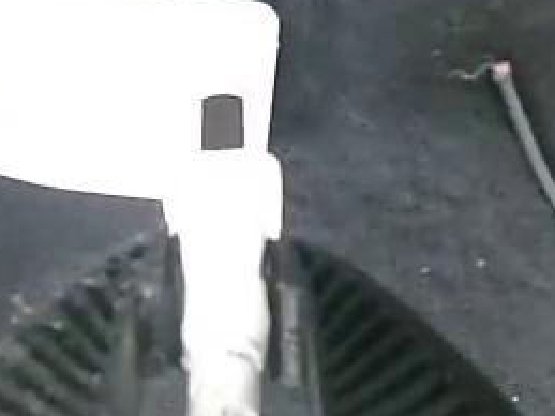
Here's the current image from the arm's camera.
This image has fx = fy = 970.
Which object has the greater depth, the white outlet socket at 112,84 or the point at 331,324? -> The white outlet socket at 112,84
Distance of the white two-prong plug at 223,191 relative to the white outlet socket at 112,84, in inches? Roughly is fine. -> About 1 in
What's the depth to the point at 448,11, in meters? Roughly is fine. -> About 0.15 m
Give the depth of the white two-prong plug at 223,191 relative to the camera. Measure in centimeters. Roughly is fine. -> About 13 cm
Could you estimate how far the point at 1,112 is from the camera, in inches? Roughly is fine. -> About 6 in
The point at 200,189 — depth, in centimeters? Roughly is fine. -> About 13 cm
